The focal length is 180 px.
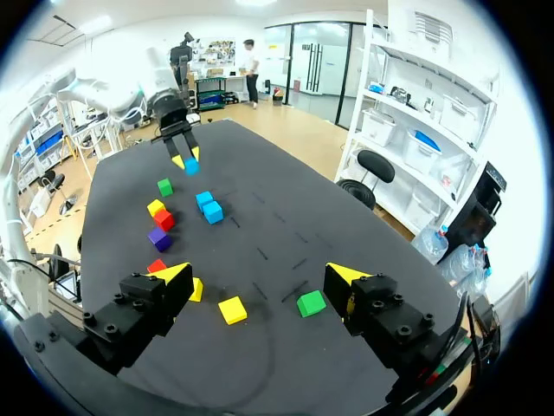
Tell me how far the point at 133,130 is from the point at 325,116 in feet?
13.052

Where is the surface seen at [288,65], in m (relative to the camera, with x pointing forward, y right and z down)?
(3.411, 0.552, -3.208)

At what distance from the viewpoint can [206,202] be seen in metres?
0.369

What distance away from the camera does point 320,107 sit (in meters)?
3.421

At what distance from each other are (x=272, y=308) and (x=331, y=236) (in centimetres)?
19.0

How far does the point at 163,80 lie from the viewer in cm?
32.9

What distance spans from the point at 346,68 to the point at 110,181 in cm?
352.3

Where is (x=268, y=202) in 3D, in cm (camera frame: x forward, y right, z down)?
(42.1, 0.8, 0.1)

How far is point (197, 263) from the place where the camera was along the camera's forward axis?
29.2 centimetres

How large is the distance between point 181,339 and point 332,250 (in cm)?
30.9

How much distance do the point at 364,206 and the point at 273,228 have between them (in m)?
0.256

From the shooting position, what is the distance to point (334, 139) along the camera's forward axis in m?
2.679

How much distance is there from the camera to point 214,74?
3326 millimetres

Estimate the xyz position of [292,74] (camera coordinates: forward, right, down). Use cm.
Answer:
(352.3, 63.5, -301.0)

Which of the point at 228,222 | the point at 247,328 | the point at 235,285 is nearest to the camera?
the point at 247,328

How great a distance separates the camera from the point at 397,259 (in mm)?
310

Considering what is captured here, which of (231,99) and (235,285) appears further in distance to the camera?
(231,99)

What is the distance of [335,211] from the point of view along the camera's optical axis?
412 millimetres

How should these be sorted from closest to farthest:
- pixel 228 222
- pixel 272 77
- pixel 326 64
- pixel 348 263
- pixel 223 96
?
pixel 348 263, pixel 228 222, pixel 326 64, pixel 223 96, pixel 272 77

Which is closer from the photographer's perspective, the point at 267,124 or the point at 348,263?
the point at 348,263

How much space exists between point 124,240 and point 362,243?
1.680 ft

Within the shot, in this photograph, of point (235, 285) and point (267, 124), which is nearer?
point (235, 285)

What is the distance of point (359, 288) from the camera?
0.068 metres
